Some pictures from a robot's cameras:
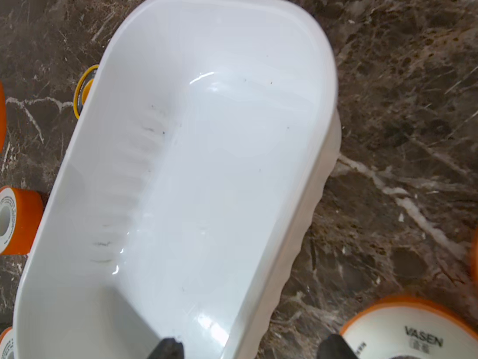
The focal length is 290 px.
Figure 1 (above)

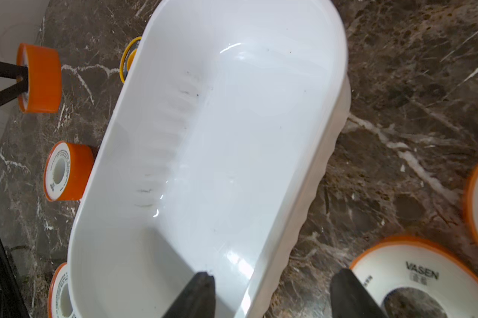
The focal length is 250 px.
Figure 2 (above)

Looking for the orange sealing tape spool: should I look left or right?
left
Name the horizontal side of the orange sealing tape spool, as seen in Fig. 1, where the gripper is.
right
